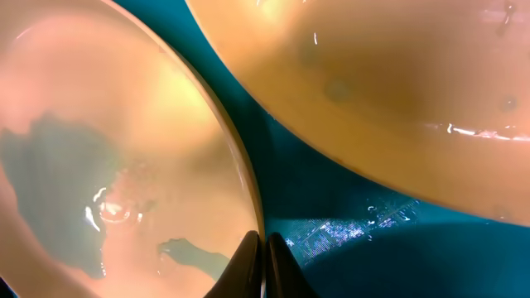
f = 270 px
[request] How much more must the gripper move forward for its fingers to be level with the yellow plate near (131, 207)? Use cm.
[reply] 3.7 centimetres
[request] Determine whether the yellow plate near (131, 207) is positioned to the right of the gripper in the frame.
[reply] nope
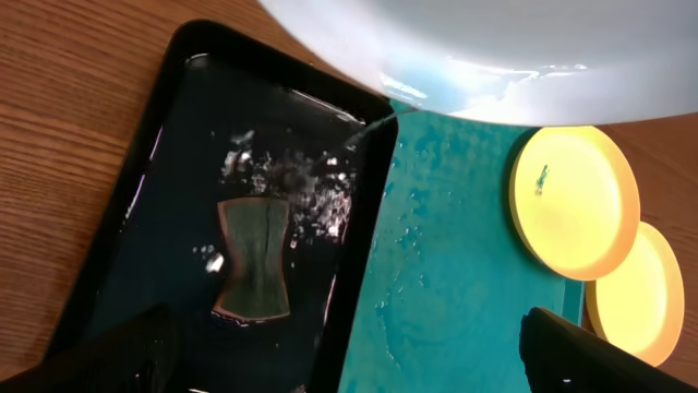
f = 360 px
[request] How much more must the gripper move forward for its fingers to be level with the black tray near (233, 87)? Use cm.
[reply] 22.8 centimetres
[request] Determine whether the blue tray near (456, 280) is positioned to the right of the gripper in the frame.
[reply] yep
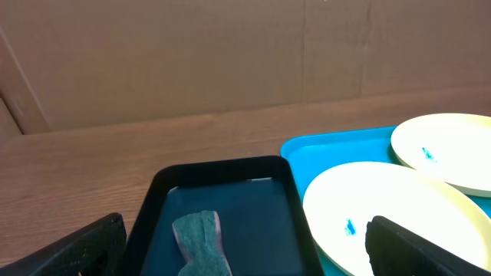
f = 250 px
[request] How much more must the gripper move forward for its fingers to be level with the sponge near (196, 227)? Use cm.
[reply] 13.3 centimetres
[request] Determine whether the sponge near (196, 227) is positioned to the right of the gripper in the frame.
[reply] nope
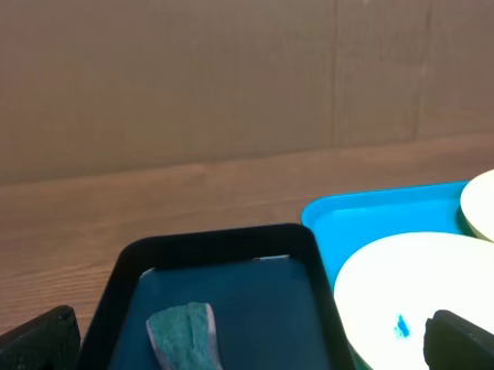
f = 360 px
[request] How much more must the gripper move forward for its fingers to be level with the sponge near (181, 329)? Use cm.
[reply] 13.0 centimetres
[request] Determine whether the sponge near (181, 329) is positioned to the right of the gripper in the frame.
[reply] nope
